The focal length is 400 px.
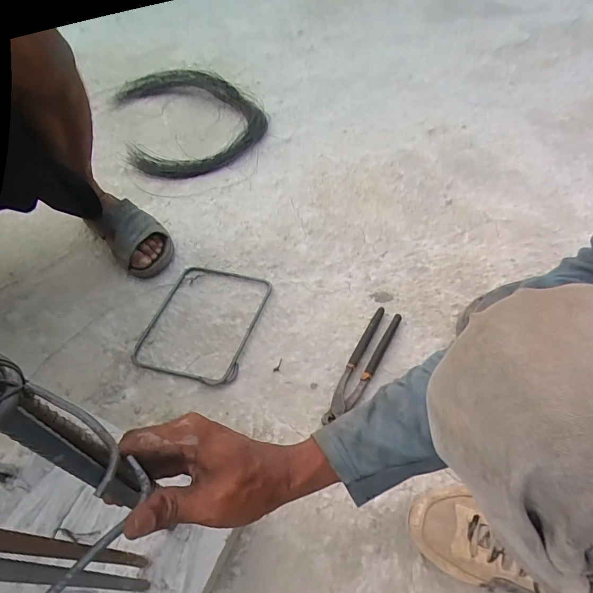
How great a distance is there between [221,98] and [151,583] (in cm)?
114.2

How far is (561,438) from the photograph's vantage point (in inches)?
5.59

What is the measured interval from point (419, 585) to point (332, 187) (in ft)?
2.386

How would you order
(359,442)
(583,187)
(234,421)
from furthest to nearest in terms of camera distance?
1. (583,187)
2. (234,421)
3. (359,442)

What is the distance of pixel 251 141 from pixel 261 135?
0.256 feet

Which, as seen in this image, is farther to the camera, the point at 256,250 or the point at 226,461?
the point at 256,250

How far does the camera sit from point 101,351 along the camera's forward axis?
66.0 cm

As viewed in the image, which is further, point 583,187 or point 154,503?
point 583,187

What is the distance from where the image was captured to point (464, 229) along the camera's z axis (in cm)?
81.2

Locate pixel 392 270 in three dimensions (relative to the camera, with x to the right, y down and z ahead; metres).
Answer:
(0.178, -0.048, 0.752)

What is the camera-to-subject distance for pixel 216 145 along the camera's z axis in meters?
1.031

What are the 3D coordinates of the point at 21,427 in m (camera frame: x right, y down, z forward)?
(-0.136, 0.064, 0.199)

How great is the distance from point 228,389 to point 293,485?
0.301 meters

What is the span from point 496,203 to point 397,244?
255 mm

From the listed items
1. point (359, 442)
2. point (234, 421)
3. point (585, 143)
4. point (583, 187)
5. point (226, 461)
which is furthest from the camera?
point (585, 143)

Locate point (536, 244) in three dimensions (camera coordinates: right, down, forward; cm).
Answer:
(46.6, -10.0, 78.5)

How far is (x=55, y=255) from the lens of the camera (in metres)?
0.809

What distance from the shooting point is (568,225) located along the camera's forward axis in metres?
0.808

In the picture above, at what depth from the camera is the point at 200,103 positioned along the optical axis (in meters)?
1.151

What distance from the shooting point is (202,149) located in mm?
1032

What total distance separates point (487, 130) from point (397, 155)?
0.266 meters

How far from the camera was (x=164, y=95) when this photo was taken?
1194mm

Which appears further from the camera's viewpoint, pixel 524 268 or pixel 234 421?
pixel 524 268
